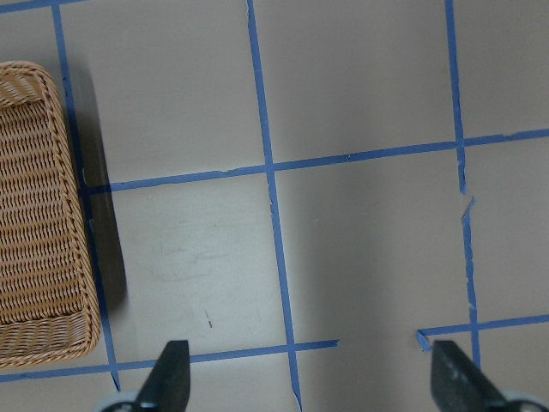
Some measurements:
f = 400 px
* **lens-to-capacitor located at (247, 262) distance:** No capacitor visible.
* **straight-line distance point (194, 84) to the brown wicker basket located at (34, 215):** 0.26 metres.
